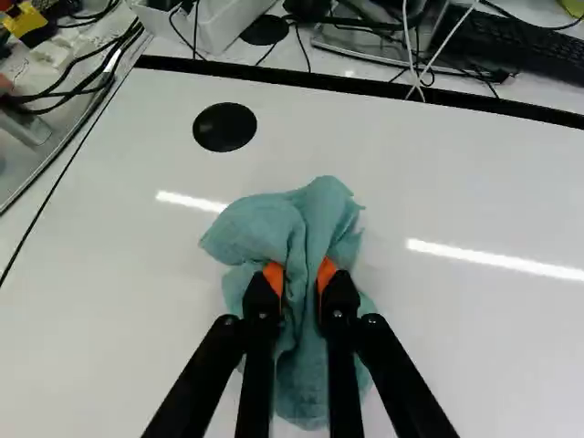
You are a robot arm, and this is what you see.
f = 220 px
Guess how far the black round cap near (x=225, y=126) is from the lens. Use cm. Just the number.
29.7
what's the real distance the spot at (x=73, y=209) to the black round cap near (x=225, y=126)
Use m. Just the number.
0.205
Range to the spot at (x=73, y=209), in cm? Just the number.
24.7
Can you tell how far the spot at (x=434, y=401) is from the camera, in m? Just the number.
0.084
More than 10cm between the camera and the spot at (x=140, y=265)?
yes
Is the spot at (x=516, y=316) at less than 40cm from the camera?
yes
